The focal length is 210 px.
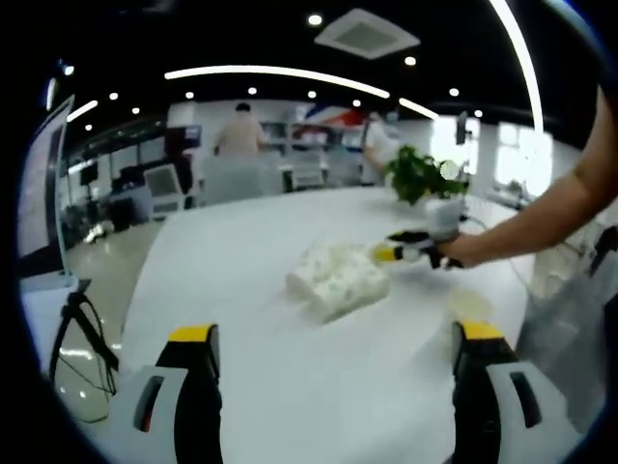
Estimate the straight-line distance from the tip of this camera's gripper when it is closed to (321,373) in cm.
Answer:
16.2

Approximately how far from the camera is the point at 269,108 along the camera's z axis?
4.368 meters

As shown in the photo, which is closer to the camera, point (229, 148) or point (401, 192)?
point (401, 192)

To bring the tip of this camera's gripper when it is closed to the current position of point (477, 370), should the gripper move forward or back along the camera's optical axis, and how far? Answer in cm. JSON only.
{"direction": "back", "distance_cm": 6.5}

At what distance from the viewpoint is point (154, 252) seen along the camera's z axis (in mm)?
469

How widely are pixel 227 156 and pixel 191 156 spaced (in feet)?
6.808

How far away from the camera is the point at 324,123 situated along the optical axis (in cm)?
529.1

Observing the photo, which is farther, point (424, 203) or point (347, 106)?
point (347, 106)

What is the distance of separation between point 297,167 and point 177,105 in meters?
3.758

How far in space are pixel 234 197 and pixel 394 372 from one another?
110.7 centimetres

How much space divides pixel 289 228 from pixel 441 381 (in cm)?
60.9

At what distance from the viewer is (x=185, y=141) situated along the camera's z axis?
6.840ft

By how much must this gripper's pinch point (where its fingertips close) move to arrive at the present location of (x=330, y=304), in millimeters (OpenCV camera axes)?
(3, 51, 179)

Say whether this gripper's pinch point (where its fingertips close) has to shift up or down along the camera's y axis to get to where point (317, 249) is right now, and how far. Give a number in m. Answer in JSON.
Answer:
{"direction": "up", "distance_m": 0.027}

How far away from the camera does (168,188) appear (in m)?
1.485

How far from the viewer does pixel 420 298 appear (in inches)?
14.57

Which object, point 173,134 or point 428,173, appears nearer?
point 428,173

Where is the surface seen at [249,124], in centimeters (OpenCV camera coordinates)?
(-96.9, -136.9, 206.6)

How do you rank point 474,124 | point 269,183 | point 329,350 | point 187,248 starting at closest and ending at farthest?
point 329,350 → point 187,248 → point 269,183 → point 474,124

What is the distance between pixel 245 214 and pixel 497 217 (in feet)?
4.813

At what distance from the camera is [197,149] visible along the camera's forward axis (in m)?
2.339

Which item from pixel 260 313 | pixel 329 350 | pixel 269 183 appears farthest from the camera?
pixel 269 183

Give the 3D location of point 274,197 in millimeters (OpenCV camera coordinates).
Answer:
(-311, -227, 1112)

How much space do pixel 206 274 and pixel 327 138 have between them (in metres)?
5.839

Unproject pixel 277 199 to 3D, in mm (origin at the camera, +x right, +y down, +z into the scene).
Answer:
(-280, -205, 1060)

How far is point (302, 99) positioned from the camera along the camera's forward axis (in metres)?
4.709

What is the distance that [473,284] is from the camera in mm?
401
